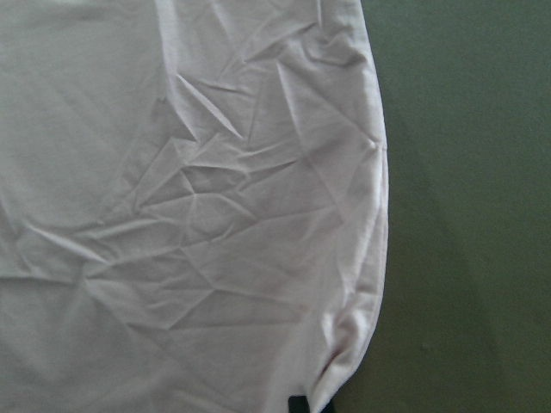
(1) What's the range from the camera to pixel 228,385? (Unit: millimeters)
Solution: 197 millimeters
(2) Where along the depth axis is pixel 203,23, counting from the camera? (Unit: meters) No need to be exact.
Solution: 0.22 meters
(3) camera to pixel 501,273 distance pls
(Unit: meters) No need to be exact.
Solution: 0.19 meters
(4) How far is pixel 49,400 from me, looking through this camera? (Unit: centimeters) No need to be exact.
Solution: 21 centimeters
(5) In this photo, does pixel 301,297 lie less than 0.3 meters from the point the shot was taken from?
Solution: yes
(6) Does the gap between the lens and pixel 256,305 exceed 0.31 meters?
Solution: no
